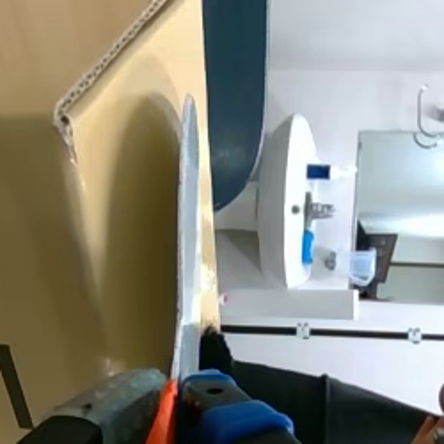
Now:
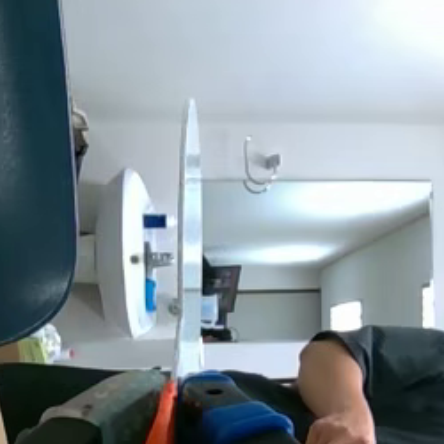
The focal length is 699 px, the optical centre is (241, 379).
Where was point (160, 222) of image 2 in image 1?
[324, 173]
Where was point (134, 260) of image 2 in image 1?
[294, 209]
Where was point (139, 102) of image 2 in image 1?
[314, 47]
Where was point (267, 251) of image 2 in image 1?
[427, 220]
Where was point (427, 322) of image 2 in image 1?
out of view
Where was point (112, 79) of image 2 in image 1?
[290, 21]
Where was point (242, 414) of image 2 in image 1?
on the gripper
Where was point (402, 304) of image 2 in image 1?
out of view
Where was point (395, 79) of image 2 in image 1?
out of view
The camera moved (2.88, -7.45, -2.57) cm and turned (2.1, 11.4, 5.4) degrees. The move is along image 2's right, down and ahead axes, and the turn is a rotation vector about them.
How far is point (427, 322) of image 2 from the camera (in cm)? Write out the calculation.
Same point in image 1: out of view, so can't triangulate
Estimated depth ≈ 260.9 cm
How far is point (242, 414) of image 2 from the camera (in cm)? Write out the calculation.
Same point in image 1: it moves with the camera, so can't triangulate
Estimated depth ≈ 10.4 cm
